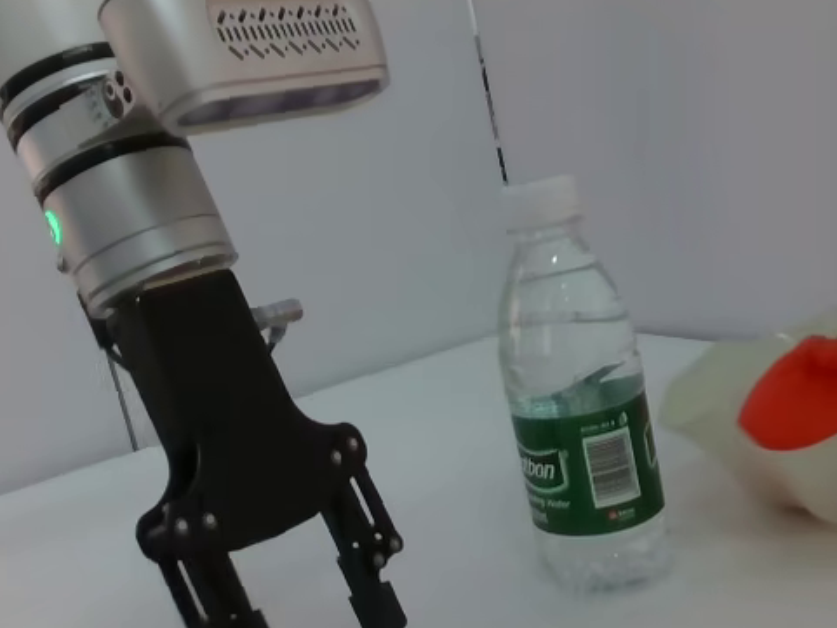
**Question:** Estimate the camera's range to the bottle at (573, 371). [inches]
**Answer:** 17.1 in

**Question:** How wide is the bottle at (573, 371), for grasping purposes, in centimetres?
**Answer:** 5.7 cm

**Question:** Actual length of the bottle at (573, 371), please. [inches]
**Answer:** 6.9 in

